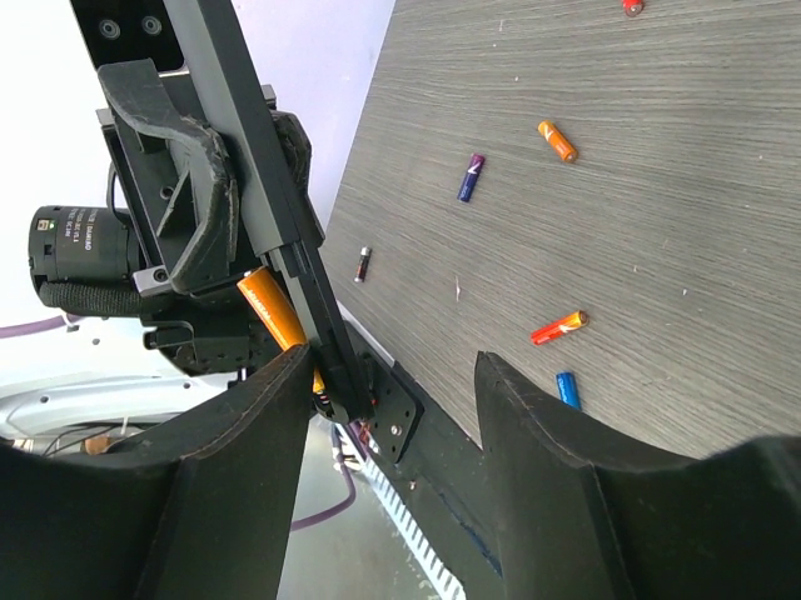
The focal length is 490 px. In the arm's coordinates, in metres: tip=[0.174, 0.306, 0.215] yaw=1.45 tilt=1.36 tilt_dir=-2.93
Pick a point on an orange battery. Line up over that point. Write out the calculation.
Orange battery: pixel (555, 138)
Going straight down, the gripper lands at: (393, 358)
Error right in the picture: about -0.068 m (measured parallel to the ground, though from here the point appears right of the landing spot)
Error up in the picture: about 0.192 m
Picture right, in the arm's axes = (cos(yaw), sin(yaw)) = (cos(1.45), sin(1.45)) = (0.121, 0.993)
Picture up, in the arm's axes = (-sin(yaw), cos(yaw)) = (-0.993, 0.121)
Move = error right * picture right + error up * picture up = -0.068 * (0.121, 0.993) + 0.192 * (-0.993, 0.121) = (-0.199, -0.044) m
Goal = tip + move = (0.174, 0.306) + (-0.199, -0.044) = (-0.025, 0.262) m
Length of the move = sqrt((-0.199)^2 + (-0.044)^2) = 0.204 m
Already lined up (within 0.02 m)? 0.204 >= 0.02, so no
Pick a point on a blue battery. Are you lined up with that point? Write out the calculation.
Blue battery: pixel (566, 381)
Going straight down, the gripper lands at: (393, 358)
Error right in the picture: about -0.086 m (measured parallel to the ground, though from here the point appears right of the landing spot)
Error up in the picture: about 0.019 m (measured parallel to the ground, though from here the point appears below the landing spot)
Picture right, in the arm's axes = (cos(yaw), sin(yaw)) = (cos(1.45), sin(1.45)) = (0.121, 0.993)
Picture up, in the arm's axes = (-sin(yaw), cos(yaw)) = (-0.993, 0.121)
Move = error right * picture right + error up * picture up = -0.086 * (0.121, 0.993) + 0.019 * (-0.993, 0.121) = (-0.029, -0.083) m
Goal = tip + move = (0.174, 0.306) + (-0.029, -0.083) = (0.145, 0.223) m
Length of the move = sqrt((-0.029)^2 + (-0.083)^2) = 0.088 m
Lined up (within 0.02 m)? 0.088 >= 0.02, so no
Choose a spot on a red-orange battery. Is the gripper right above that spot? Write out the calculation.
Red-orange battery: pixel (573, 321)
Going straight down, the gripper lands at: (393, 358)
Error right in the picture: about -0.072 m (measured parallel to the ground, though from here the point appears right of the landing spot)
Error up in the picture: about 0.056 m
Picture right, in the arm's axes = (cos(yaw), sin(yaw)) = (cos(1.45), sin(1.45)) = (0.121, 0.993)
Picture up, in the arm's axes = (-sin(yaw), cos(yaw)) = (-0.993, 0.121)
Move = error right * picture right + error up * picture up = -0.072 * (0.121, 0.993) + 0.056 * (-0.993, 0.121) = (-0.064, -0.065) m
Goal = tip + move = (0.174, 0.306) + (-0.064, -0.065) = (0.110, 0.241) m
Length of the move = sqrt((-0.064)^2 + (-0.065)^2) = 0.091 m
Lined up (within 0.02 m)? 0.091 >= 0.02, so no
